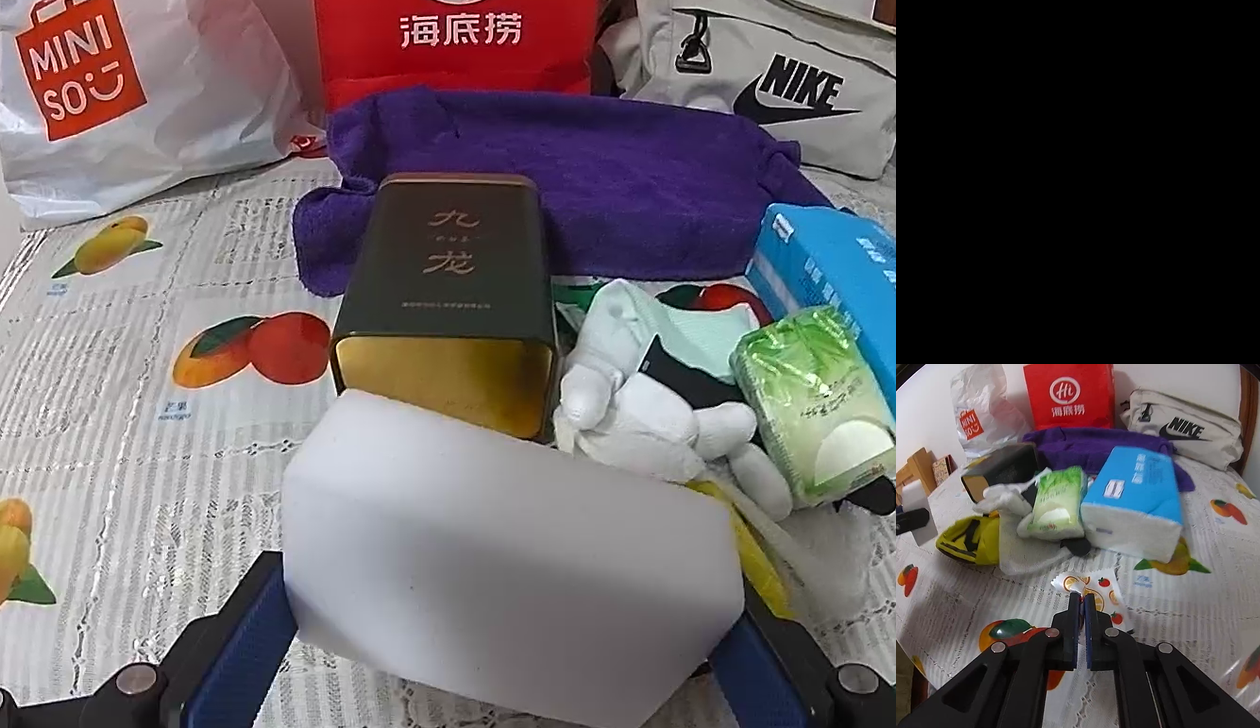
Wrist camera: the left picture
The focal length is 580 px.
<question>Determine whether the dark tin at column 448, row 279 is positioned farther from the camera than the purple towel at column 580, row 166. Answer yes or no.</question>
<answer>no</answer>
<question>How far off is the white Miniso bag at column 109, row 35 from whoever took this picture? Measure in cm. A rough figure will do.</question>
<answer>Looks like 28 cm.</answer>
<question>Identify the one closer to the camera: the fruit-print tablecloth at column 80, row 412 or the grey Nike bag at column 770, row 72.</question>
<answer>Looks like the fruit-print tablecloth.</answer>
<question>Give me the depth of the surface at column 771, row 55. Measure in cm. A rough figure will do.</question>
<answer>It's 41 cm away.</answer>
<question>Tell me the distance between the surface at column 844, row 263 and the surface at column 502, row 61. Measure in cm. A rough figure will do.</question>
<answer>roughly 32 cm</answer>
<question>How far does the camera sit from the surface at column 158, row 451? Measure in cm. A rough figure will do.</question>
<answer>The depth is 24 cm.</answer>
